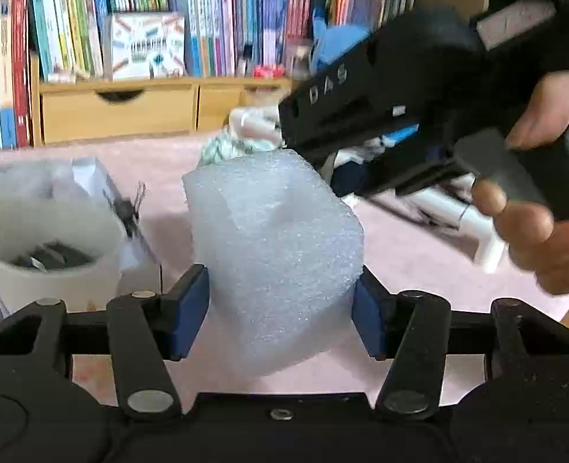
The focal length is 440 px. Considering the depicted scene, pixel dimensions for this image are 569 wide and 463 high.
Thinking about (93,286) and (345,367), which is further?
(345,367)

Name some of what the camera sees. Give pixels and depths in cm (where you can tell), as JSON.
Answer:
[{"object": "white foam block", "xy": [275, 245], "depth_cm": 12.4}, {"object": "white paper cup", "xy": [50, 262]}, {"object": "cloth", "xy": [228, 147]}]

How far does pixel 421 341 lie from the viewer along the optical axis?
0.268 ft

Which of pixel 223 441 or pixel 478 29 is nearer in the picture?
pixel 223 441

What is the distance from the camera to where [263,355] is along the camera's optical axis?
0.442 feet

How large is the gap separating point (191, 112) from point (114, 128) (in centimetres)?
12.6

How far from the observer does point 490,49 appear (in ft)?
0.442

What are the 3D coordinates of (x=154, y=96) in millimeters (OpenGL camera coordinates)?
(-192, 195, -602)

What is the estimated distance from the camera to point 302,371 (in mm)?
257

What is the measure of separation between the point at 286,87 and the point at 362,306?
66.1 cm

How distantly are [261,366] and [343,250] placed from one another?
0.046m

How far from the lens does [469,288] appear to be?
353mm

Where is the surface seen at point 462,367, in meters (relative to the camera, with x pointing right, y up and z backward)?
(0.119, -0.095, -0.270)

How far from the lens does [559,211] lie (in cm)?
13.4

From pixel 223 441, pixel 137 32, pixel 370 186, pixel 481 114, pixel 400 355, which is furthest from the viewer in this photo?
pixel 137 32

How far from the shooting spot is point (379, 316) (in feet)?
0.352

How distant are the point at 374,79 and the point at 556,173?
0.075 meters

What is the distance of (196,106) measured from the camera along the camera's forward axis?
0.649m
